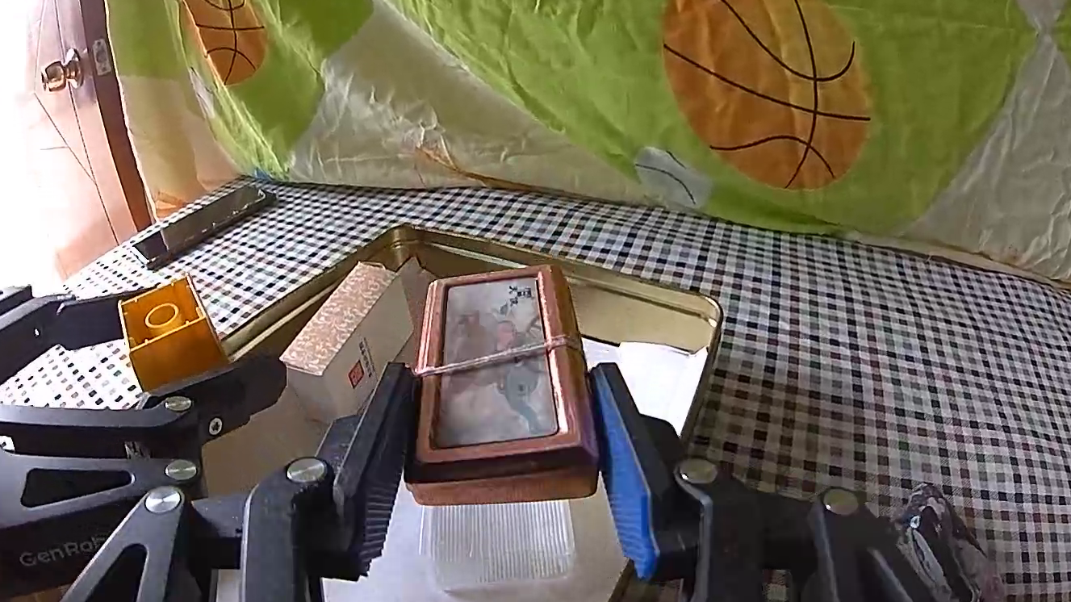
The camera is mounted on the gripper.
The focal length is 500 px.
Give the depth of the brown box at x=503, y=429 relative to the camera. Around 10.1 centimetres.
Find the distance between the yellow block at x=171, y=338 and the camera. Around 12.9 centimetres.
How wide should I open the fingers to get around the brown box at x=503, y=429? Around 3.9 centimetres.
